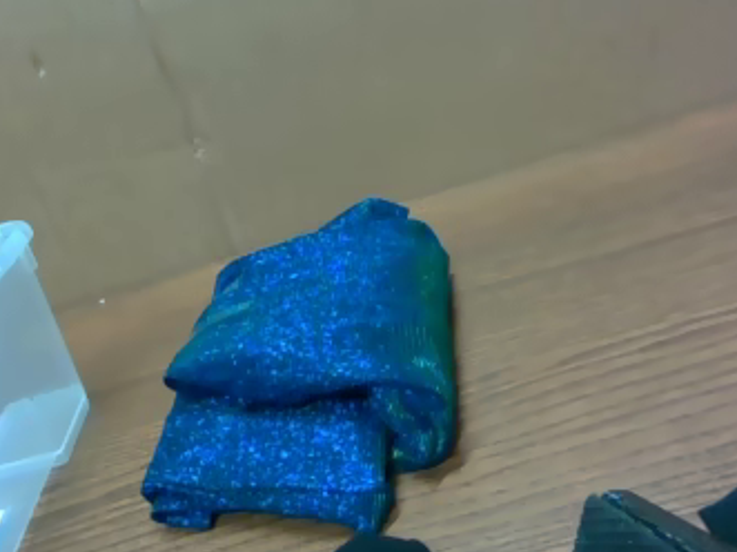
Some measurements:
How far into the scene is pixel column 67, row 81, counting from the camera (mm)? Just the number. 561
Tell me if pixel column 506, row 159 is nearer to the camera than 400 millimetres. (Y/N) N
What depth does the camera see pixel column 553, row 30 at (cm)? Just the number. 58.5
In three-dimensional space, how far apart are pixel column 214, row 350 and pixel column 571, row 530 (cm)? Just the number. 18.7
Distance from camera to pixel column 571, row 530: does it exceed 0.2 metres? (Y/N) Y
